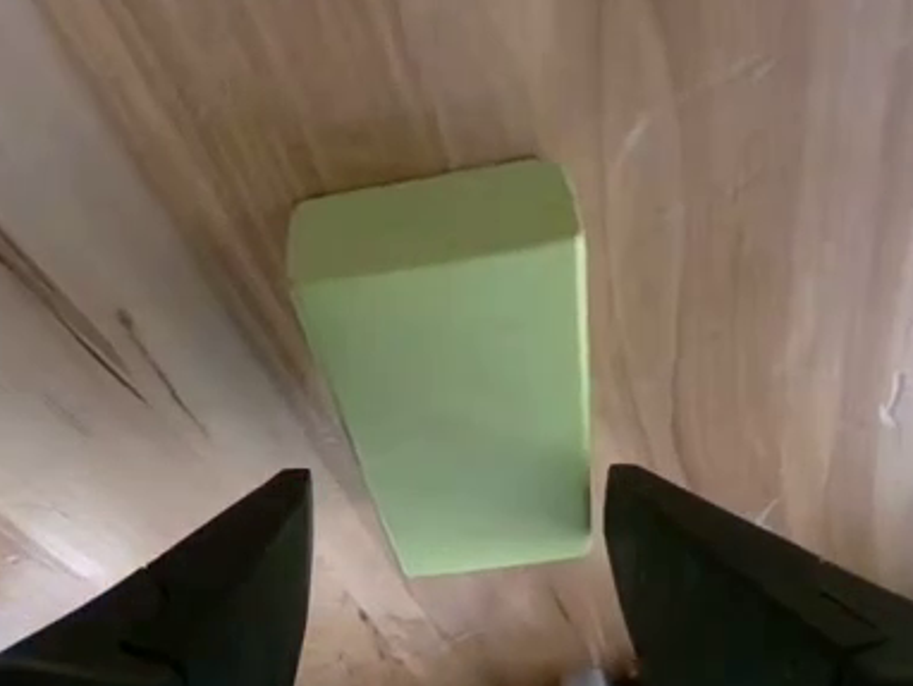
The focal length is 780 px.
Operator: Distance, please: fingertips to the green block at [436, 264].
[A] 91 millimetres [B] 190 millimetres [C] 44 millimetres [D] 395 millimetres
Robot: C
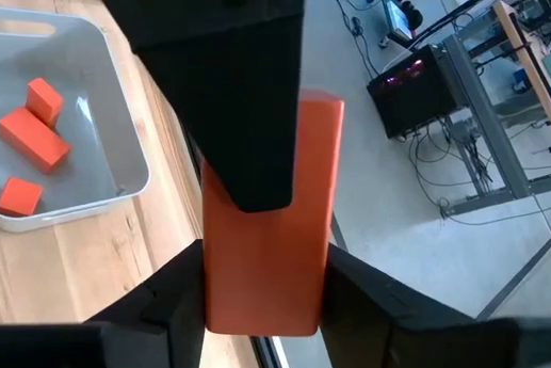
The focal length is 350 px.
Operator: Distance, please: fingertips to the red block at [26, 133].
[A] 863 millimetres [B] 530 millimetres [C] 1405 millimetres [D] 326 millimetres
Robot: D
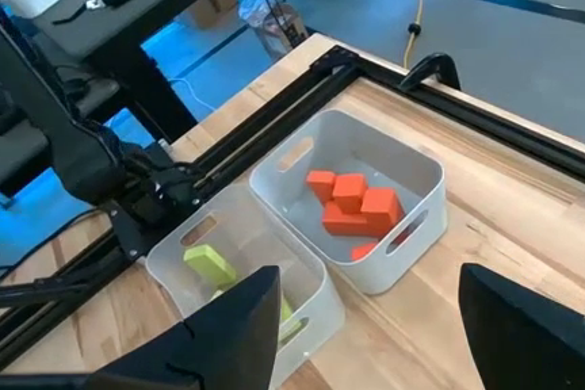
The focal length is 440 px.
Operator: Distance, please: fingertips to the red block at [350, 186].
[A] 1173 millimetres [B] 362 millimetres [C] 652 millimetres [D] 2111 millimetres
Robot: B
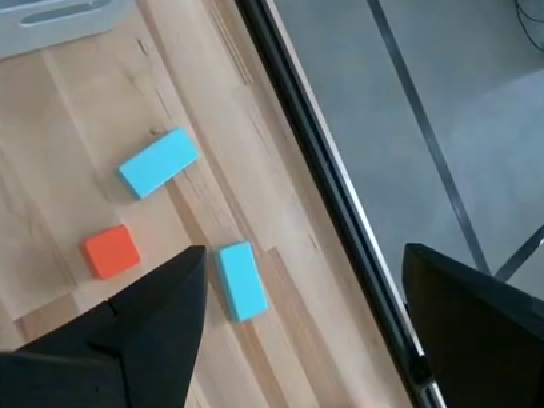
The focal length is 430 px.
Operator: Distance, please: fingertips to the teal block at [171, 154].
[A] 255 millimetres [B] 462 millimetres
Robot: A
